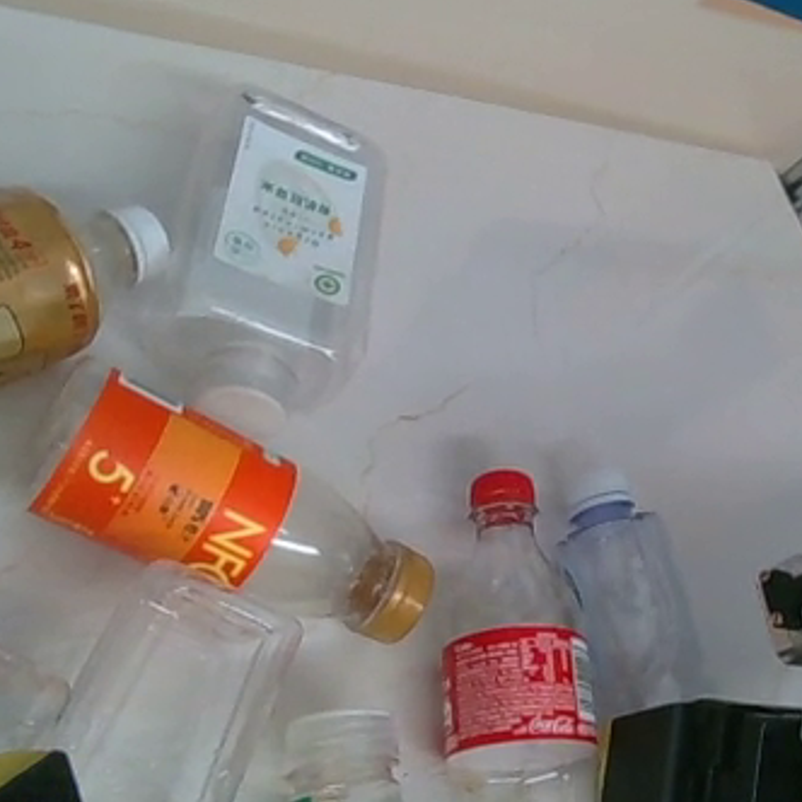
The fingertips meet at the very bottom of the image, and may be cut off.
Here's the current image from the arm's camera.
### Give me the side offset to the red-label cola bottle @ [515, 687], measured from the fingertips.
1.1 cm to the left

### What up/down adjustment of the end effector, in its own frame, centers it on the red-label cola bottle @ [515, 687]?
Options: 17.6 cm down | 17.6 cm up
17.6 cm down

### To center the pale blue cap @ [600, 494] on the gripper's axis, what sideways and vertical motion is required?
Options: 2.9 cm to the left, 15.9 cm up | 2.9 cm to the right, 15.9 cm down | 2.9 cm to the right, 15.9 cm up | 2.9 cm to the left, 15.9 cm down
2.9 cm to the right, 15.9 cm down

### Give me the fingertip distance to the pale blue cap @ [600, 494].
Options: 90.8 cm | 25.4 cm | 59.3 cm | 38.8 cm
38.8 cm

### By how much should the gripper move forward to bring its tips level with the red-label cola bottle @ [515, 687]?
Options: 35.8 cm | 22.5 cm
22.5 cm

